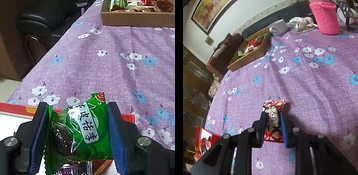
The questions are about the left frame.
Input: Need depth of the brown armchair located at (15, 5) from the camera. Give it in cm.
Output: 119.3 cm from the camera.
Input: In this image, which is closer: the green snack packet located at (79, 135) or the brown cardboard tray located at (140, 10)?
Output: The green snack packet is closest.
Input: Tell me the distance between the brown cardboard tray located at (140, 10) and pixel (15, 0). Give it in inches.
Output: About 43.9 in apart.
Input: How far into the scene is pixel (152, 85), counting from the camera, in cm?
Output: Maybe 28.7 cm.
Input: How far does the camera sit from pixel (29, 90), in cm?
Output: I'd estimate 30.9 cm.
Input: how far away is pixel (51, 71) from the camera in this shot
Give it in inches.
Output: Close to 13.3 in.
